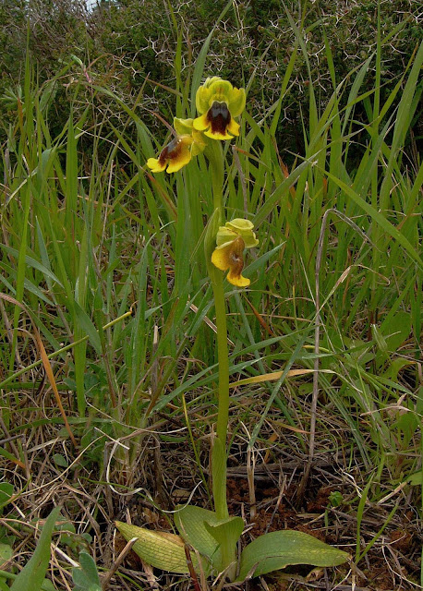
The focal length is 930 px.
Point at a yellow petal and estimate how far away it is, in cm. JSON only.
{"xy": [231, 261], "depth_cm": 36.4}
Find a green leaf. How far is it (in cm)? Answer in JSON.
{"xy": [286, 553], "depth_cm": 39.4}
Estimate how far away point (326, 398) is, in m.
0.487
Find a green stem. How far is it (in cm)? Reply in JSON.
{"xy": [222, 334], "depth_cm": 38.4}
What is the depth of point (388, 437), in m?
0.435
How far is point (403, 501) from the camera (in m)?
0.430
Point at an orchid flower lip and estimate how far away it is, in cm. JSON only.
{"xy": [173, 155], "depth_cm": 38.4}
